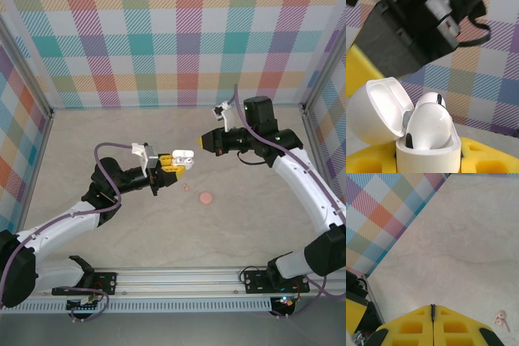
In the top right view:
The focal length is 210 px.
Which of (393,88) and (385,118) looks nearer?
(385,118)

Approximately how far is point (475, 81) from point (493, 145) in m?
0.22

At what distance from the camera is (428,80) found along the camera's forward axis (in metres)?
0.75

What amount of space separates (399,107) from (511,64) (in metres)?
0.65

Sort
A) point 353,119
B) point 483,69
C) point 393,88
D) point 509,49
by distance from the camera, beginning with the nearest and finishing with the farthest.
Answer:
point 353,119, point 393,88, point 509,49, point 483,69

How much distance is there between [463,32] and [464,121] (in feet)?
1.07

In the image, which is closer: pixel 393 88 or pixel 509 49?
pixel 393 88

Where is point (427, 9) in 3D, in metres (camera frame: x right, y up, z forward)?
(-0.004, 0.057, 0.150)

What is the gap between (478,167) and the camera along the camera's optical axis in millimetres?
71

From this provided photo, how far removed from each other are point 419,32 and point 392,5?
31 millimetres

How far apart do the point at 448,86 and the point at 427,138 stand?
2.230 feet

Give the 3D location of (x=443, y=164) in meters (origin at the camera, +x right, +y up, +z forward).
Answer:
(0.003, -0.023, 0.062)

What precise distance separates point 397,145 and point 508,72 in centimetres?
66.3

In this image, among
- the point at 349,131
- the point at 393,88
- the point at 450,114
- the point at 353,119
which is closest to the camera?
the point at 353,119

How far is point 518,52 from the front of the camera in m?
0.65

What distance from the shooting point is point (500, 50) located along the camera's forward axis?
0.66 metres

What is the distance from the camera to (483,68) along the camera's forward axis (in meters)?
0.69

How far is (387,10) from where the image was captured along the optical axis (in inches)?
6.39

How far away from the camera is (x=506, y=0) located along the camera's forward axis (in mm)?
600

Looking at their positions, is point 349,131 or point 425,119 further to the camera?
point 349,131

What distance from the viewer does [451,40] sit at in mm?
158

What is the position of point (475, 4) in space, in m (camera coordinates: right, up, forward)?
(0.047, 0.091, 0.225)

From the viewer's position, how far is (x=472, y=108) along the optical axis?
74.9cm
